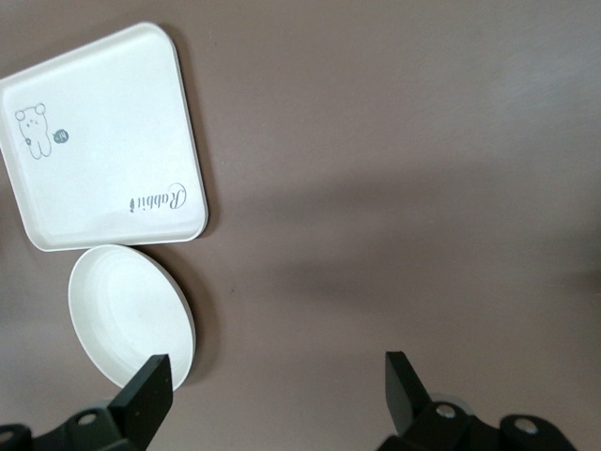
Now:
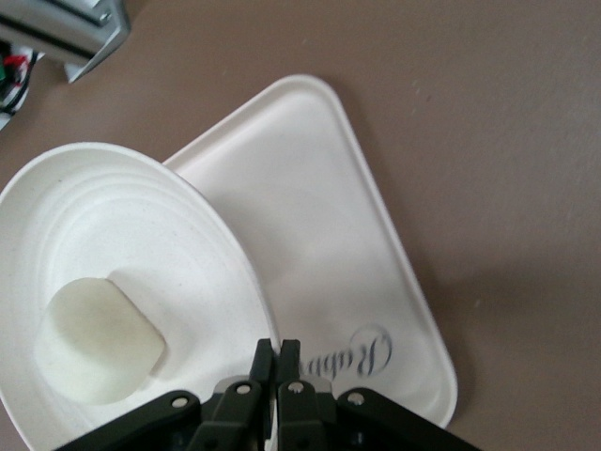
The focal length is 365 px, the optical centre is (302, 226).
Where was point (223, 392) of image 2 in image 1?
on the gripper
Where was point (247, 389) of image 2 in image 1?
on the gripper
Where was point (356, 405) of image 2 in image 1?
on the gripper
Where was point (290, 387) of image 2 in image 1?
on the gripper
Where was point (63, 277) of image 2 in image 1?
out of view
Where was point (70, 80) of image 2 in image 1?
out of view
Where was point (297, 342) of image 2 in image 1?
on the gripper
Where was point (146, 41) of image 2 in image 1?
out of view
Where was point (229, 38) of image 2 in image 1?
out of view
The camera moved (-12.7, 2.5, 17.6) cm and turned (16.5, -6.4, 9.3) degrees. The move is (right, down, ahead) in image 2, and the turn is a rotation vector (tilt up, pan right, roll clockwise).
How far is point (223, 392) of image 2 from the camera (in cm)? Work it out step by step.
Same point in image 1: it moves with the camera, so can't triangulate
Depth by eye ≈ 11.9 cm
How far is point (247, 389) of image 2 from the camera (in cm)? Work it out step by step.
Same point in image 1: it moves with the camera, so can't triangulate
Depth by eye ≈ 11.7 cm
